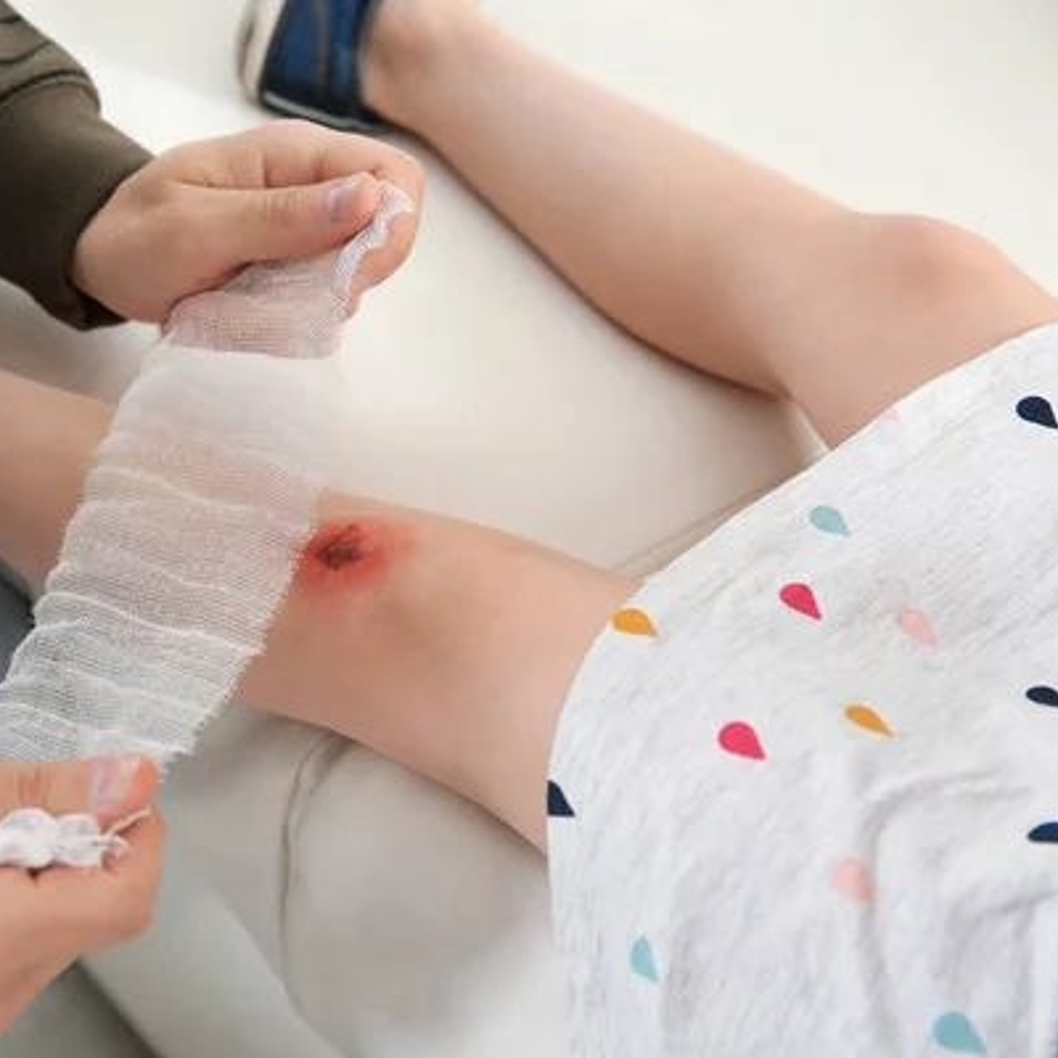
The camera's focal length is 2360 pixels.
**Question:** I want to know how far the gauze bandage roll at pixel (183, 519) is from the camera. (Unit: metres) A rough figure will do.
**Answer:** Estimated at 0.61 metres.

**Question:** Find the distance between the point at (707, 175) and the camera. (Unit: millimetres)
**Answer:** Estimated at 691 millimetres.

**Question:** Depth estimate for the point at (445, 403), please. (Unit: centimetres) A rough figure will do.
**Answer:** The camera is 67 centimetres from the point at (445, 403).

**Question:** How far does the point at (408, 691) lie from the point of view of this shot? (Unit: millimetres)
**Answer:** Approximately 593 millimetres.

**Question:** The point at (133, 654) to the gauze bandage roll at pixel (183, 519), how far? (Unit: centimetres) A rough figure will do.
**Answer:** About 4 centimetres apart.

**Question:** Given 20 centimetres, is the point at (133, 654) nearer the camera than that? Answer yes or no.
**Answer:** no

